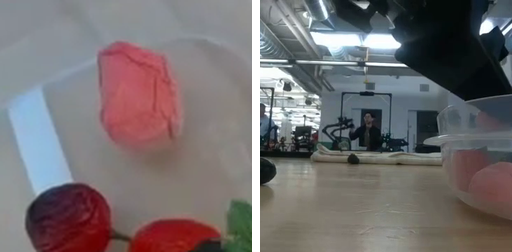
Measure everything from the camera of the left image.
The range from the camera to point column 40, row 40 is 0.192 meters.
Relative to the camera, point column 55, row 142 sits at a depth of 0.178 meters.
Of the two, point column 150, row 112 and point column 32, row 124, the farther is point column 32, row 124.
The estimated distance from point column 111, row 203 to point column 150, row 112 is 0.037 meters.
Point column 137, row 190 sits 0.169 meters from the camera.
Relative to the camera, point column 60, row 107 sits at a depth of 0.182 meters.
From the viewpoint of this photo, point column 111, row 203 is 0.169 meters away.
Point column 137, row 190 and point column 32, row 124 are 0.041 meters apart.
